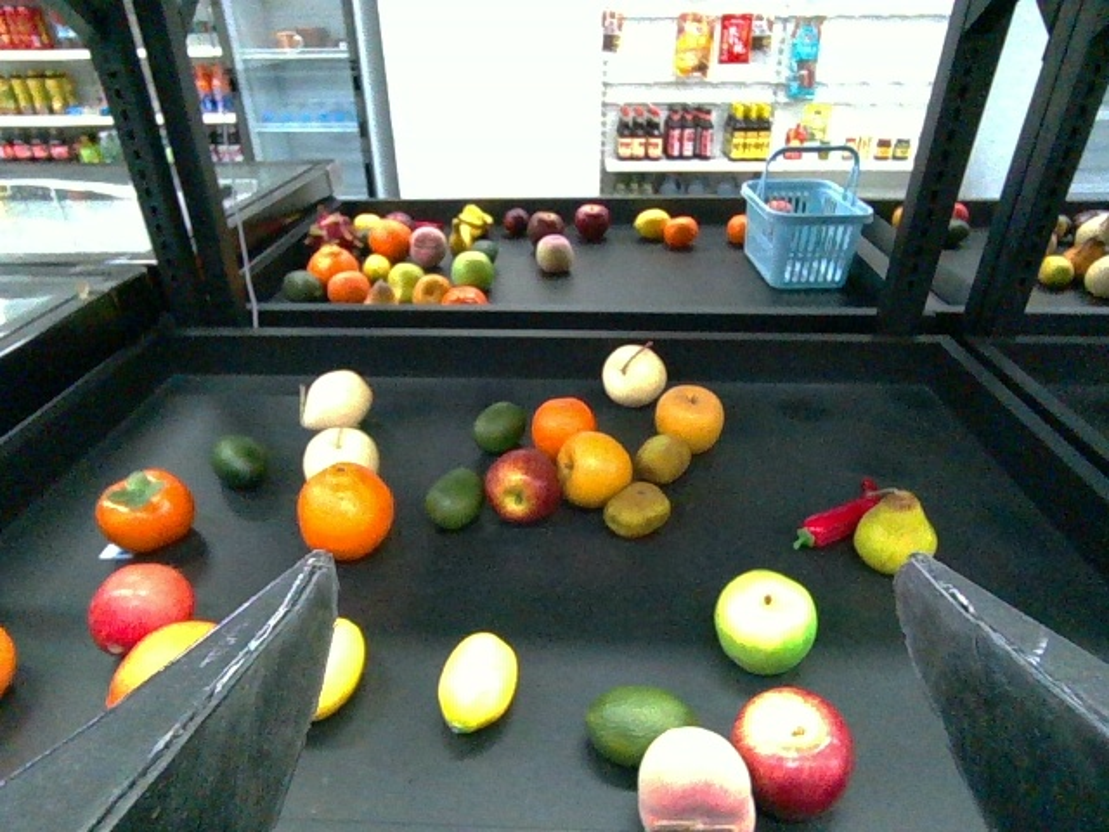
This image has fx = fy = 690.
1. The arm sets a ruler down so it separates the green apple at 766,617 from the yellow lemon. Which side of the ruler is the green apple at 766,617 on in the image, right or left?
right
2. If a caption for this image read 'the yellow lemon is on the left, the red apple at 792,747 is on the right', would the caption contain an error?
no
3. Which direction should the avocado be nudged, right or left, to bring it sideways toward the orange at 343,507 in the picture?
left
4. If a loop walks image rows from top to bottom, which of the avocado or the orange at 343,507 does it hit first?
the orange
